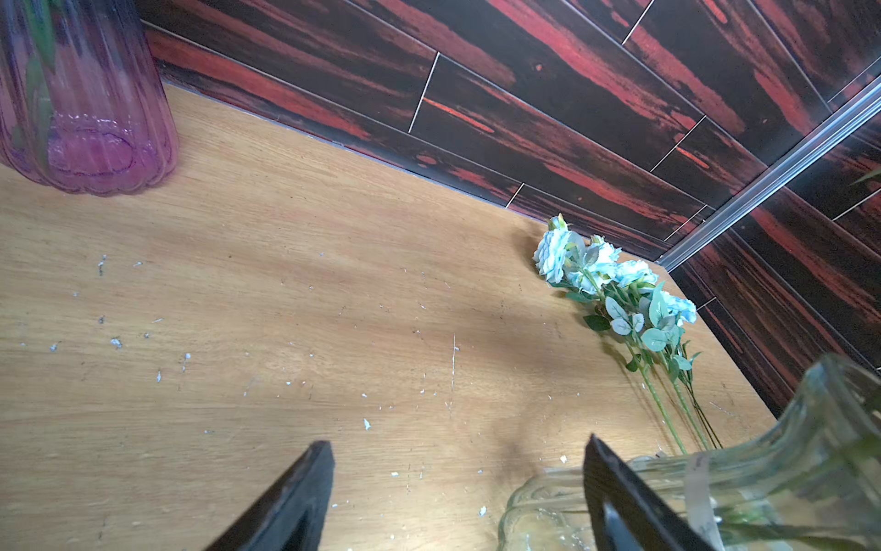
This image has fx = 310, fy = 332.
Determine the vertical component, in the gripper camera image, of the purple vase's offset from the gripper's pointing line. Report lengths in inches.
3.2 inches up

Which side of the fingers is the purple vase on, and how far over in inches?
9.9 inches left

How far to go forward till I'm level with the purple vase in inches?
Around 6.8 inches

